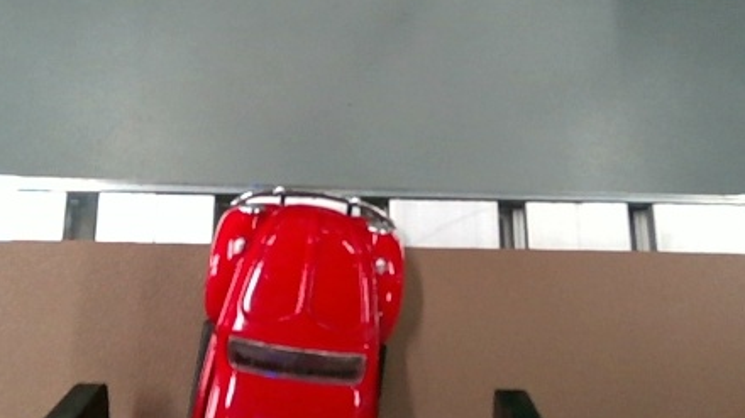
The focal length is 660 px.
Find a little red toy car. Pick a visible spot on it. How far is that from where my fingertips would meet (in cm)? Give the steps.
Where the fingertips would meet: pixel (306, 404), depth ≈ 16.4 cm
Little red toy car: pixel (305, 264), depth ≈ 15.1 cm
Ahead = object depth - fingertip depth = 15.1 - 16.4 = -1.3 cm
Right of the fingertips ≈ 0.1 cm
Down from the fingertips ≈ -3.7 cm
Straight-line distance = sqrt(ahead^2 + right^2 + down^2) = sqrt((-1.3)^2 + 0.1^2 + (-3.7)^2) = 3.9 cm
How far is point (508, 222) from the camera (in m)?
0.19
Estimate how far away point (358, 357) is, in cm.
14.3
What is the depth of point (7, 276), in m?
0.17
